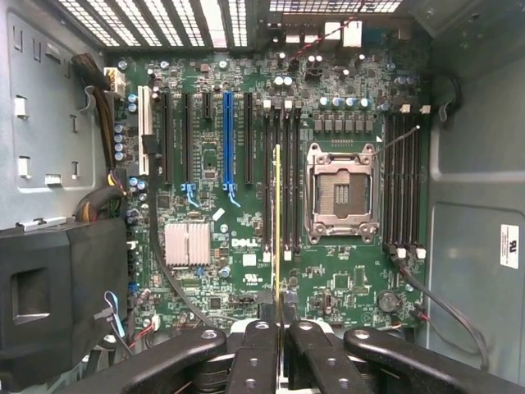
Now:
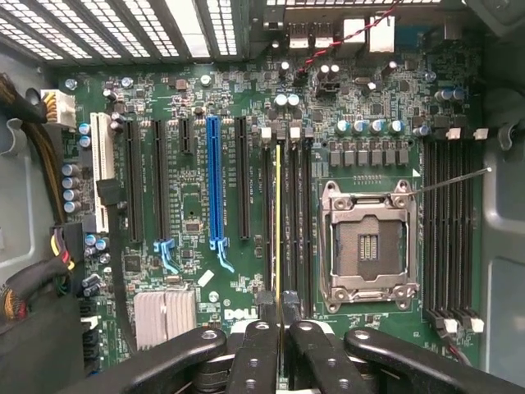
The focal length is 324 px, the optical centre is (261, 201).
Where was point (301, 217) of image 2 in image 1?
[291, 169]
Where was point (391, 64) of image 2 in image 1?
[361, 56]
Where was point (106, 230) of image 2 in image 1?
[146, 173]
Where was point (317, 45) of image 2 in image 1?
[305, 41]
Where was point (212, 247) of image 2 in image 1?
[225, 188]
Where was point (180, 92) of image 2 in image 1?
[203, 73]
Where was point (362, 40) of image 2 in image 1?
[338, 38]
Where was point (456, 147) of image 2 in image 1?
[409, 120]
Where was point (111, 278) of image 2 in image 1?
[147, 212]
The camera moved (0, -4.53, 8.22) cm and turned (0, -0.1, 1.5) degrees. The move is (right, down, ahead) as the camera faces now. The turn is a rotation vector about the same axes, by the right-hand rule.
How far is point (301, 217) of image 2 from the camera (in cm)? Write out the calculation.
In image 1: (291, 169)
Lens distortion: small
Without the rotation = (291, 169) rotated by (0, 0.1, -1.5) degrees = (291, 168)
Shift in y = 168 - 217 = -49 px
Pixels from centre = 168 - 201 = -33 px
Depth = (focal length × move down - pixels from centre × move ahead) / shift = (324 × (-4.53) - (-33) × 8.22) / (-49) = (-1467.72 - (-271.26)) / (-49) = -1196.46 / (-49) = 24.4 cm
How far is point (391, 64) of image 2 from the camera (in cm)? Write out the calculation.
In image 1: (361, 56)
Lens distortion: small
Without the rotation = (361, 56) rotated by (0, 0.1, -1.5) degrees = (358, 53)
Shift in x = 358 - 391 = -33 px
Pixels from centre = 358 - 261 = 97 px
Depth = (focal length × move right - pixels from centre × move ahead) / shift = (324 × 0 - 97 × 8.22) / (-33) = (0 - 797.34) / (-33) = -797.34 / (-33) = 24.2 cm
